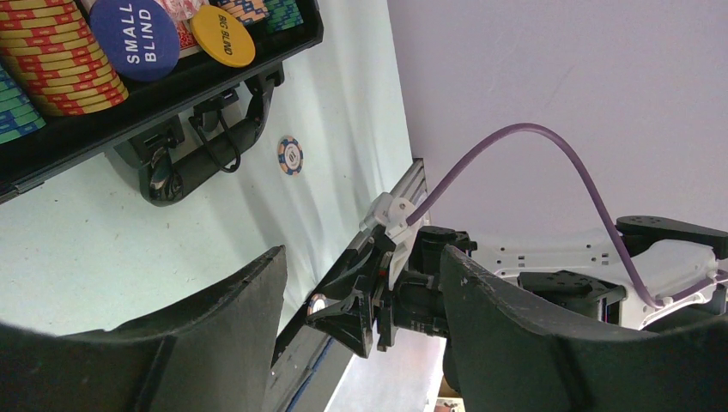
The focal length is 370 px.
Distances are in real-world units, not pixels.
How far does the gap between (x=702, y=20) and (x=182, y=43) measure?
0.725 m

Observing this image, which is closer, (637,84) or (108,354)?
(108,354)

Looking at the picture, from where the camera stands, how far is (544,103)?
2.260 ft

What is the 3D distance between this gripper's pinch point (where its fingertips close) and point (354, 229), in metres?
0.389

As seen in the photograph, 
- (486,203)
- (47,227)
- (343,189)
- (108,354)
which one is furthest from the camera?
(486,203)

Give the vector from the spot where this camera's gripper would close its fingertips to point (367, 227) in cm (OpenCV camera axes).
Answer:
(0.2, -0.1, 16.8)

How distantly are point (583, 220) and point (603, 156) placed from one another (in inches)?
5.63

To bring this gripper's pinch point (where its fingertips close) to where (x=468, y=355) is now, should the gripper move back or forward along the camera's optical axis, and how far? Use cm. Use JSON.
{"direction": "back", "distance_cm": 4.3}

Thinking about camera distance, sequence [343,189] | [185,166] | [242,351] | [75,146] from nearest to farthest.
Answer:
1. [242,351]
2. [75,146]
3. [185,166]
4. [343,189]

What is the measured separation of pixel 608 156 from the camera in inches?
27.26

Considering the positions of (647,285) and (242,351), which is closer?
(242,351)

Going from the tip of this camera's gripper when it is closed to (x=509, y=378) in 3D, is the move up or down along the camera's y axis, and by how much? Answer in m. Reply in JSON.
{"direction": "down", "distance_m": 0.017}

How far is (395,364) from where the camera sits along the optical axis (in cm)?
67.2

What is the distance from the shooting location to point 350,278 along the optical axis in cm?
41.5

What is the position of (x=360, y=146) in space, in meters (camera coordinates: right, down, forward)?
(-0.010, -0.090, 0.552)

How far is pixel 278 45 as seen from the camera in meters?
0.312

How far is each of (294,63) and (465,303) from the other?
0.365m

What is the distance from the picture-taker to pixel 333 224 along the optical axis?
47.8 cm

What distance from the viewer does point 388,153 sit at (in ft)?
2.169

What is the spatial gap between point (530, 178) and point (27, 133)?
781mm

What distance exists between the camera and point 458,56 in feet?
2.305

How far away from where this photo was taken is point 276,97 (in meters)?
0.375

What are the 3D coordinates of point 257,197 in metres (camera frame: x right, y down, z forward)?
(-0.103, -0.008, 0.347)

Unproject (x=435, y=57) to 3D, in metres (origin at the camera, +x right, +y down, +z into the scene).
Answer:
(0.134, -0.292, 0.719)

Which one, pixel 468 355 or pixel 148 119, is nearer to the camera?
pixel 468 355

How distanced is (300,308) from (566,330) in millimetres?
375

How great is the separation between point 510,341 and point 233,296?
0.065m
